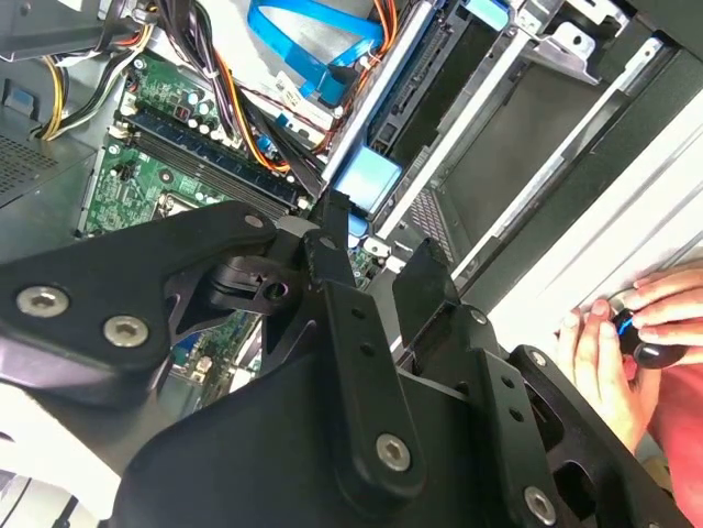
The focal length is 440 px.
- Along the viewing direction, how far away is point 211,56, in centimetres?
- About 25.2 centimetres
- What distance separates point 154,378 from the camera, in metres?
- About 0.067 metres
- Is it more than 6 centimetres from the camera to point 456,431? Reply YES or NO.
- YES
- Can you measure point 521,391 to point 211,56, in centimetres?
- About 24.6 centimetres
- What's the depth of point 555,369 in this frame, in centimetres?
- About 11.8 centimetres
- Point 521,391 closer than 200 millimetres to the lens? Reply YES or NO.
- YES
